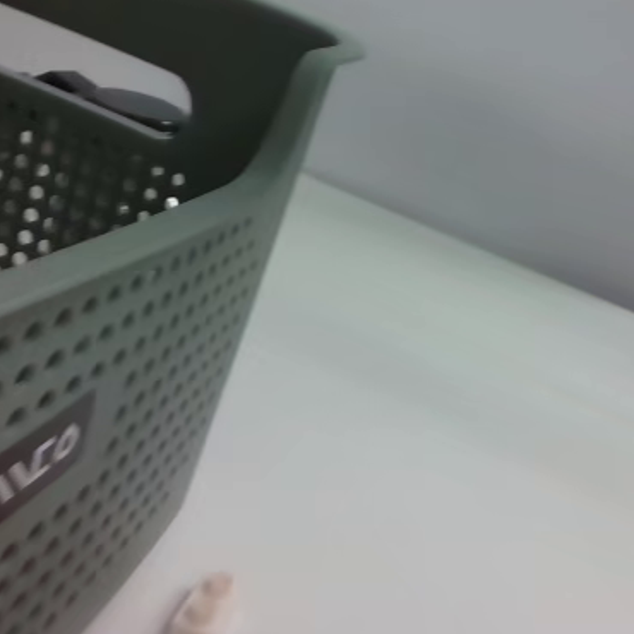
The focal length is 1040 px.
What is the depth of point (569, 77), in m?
0.805
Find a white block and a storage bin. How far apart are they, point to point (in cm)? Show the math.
White block: at (201, 616), depth ≈ 34.6 cm
Storage bin: at (24, 398), depth ≈ 22.1 cm
Gap in the image plane ≈ 9.3 cm
Depth gap = 34.6 - 22.1 = 12.5 cm
Distance = sqrt(gap in the image plane^2 + depth gap^2) = sqrt(9.3^2 + 12.5^2) = 15.6 cm
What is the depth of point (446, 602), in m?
0.406
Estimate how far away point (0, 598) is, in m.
0.250
